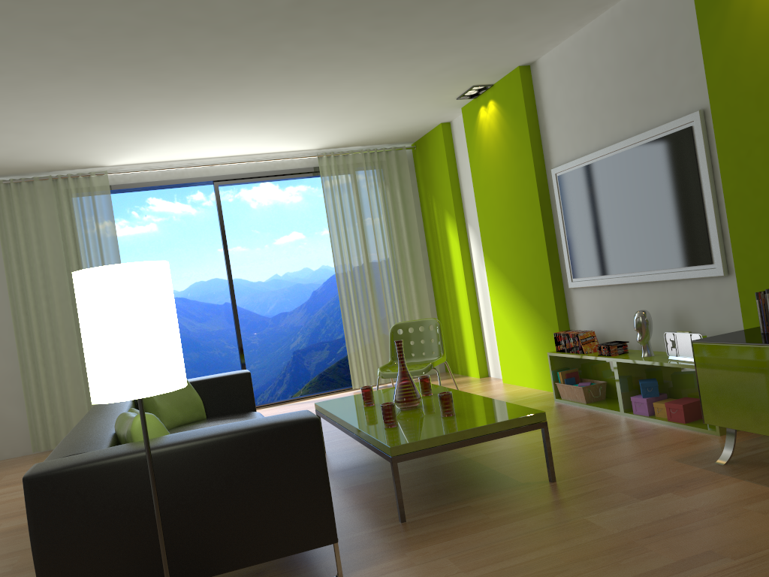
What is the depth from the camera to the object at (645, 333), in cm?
424.3
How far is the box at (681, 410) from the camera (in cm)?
394.5
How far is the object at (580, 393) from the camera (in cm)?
494.6
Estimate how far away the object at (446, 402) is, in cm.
350.1
